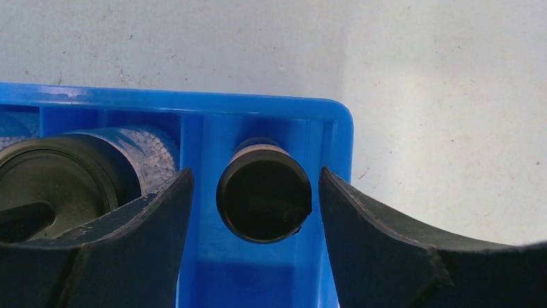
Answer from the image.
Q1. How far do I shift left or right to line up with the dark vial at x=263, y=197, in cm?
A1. right by 0.3 cm

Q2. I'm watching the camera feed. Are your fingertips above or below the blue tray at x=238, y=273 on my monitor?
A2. above

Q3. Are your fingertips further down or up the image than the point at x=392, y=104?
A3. down

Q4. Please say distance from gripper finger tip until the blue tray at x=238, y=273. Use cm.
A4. 12.8 cm

